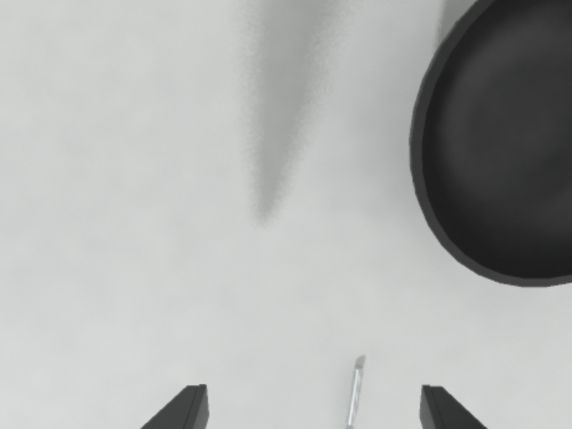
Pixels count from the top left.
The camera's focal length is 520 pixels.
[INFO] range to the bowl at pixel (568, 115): 17.1 cm
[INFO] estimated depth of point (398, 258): 18.5 cm
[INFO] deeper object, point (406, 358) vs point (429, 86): point (406, 358)
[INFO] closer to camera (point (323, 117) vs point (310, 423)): point (323, 117)
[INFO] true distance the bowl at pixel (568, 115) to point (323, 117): 8.2 cm
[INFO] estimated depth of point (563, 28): 15.9 cm
